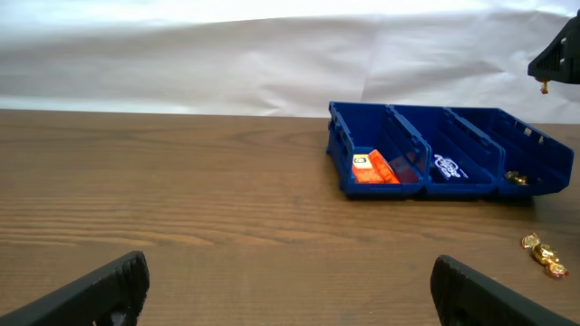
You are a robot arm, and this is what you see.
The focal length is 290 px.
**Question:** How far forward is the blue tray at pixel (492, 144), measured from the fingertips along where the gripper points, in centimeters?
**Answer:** 29.9 centimeters

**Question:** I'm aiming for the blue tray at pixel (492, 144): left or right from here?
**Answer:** right

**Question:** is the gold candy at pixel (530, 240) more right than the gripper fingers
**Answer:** yes

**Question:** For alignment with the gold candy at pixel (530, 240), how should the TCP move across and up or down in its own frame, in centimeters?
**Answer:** right 27.1 centimeters, down 15.4 centimeters

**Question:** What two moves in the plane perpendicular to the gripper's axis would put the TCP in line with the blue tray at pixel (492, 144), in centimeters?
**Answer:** right 25.4 centimeters, down 7.4 centimeters

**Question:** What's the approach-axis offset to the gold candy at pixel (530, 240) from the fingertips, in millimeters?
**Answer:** 207 millimeters

